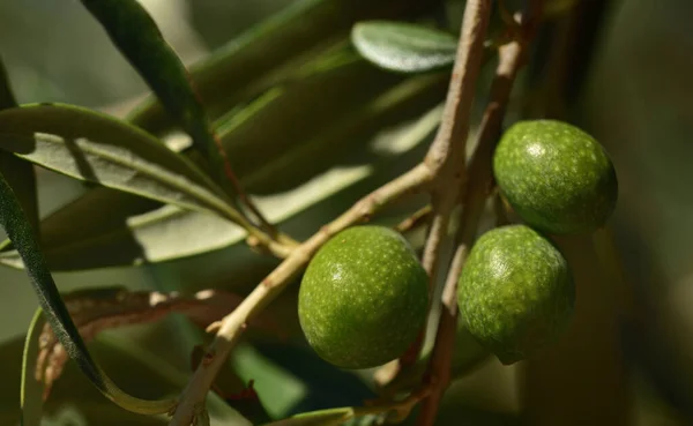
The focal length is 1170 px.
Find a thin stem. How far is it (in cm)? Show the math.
Location: (240, 187)
Endpoints: (208, 131), (280, 241)
Size in pixels = sqrt((280 - 208)^2 + (241 - 131)^2) = 131 px
True size: about 2.0 cm
Distance from the camera = focal length * true size / size in pixels = 1170 * 2.0 / 131 = 17.9 cm
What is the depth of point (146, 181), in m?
0.170
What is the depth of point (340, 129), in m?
0.192
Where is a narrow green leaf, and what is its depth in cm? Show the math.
Location: (404, 46)
Endpoints: (351, 37), (454, 54)
Size in pixels = sqrt((454 - 351)^2 + (54 - 37)^2) = 104 px
True size: about 1.6 cm
Distance from the camera = focal length * true size / size in pixels = 1170 * 1.6 / 104 = 18.0 cm
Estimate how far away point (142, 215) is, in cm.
18.0
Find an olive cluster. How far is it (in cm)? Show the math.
Location: (494, 270)
Endpoints: (312, 344), (615, 180)
Size in pixels = sqrt((615 - 312)^2 + (344 - 180)^2) = 345 px
True size: about 4.4 cm
Distance from the camera = focal length * true size / size in pixels = 1170 * 4.4 / 345 = 14.9 cm
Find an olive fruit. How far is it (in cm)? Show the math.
Location: (363, 298)
Endpoints: (341, 366), (386, 228)
Size in pixels = sqrt((386 - 341)^2 + (366 - 228)^2) = 145 px
True size: about 1.8 cm
Distance from the camera = focal length * true size / size in pixels = 1170 * 1.8 / 145 = 14.5 cm
